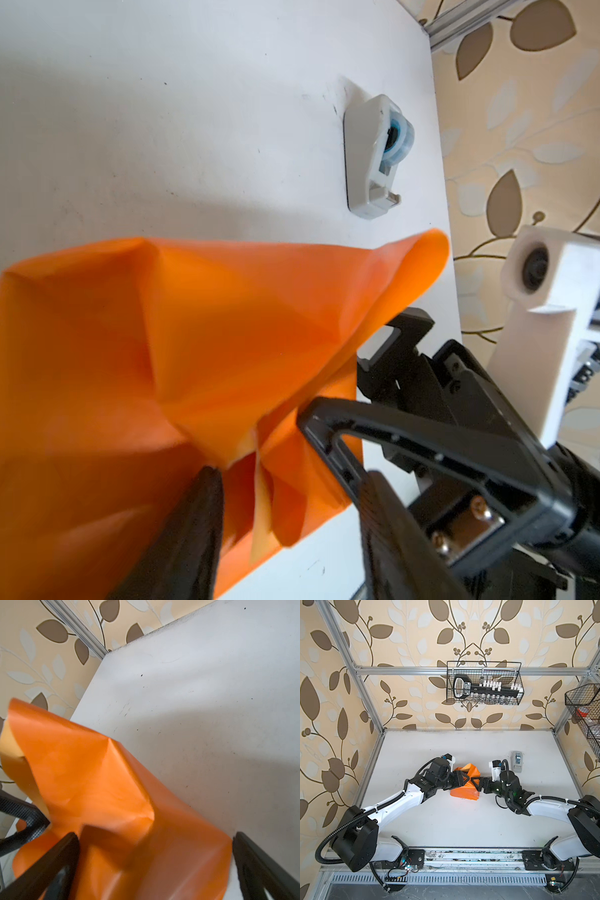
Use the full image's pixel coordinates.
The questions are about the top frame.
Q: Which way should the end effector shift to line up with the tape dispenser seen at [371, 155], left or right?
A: right
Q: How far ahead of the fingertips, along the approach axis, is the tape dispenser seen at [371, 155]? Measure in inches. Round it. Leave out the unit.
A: 13
